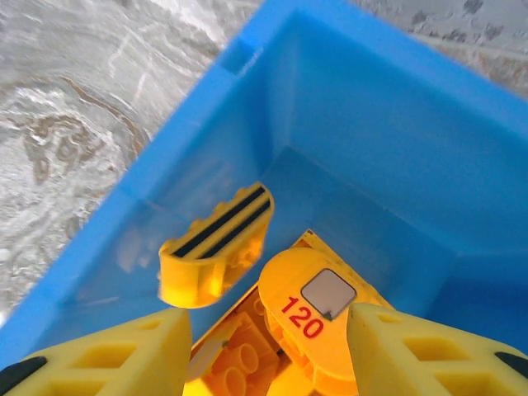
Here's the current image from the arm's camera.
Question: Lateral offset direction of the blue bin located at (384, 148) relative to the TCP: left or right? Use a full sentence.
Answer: The blue bin located at (384, 148) lies to the gripper's right.

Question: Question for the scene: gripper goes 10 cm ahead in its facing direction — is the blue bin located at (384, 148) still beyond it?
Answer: No.

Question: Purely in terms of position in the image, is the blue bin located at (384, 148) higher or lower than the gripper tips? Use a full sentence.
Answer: In the image, the blue bin located at (384, 148) appears higher than the gripper tips.

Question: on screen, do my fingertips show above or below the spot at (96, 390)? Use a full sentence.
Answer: In the 2D image, the fingertips are above the spot at (96, 390).

